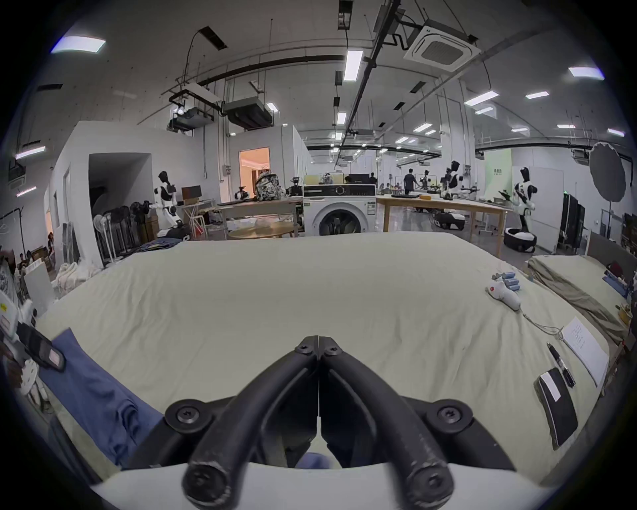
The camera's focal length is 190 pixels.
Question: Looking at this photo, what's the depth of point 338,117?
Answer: Approximately 575.3 centimeters.

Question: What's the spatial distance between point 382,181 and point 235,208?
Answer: About 714.7 centimeters, straight-line.

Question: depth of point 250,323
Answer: That's 37.4 centimeters.

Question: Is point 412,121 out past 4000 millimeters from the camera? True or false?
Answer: True.

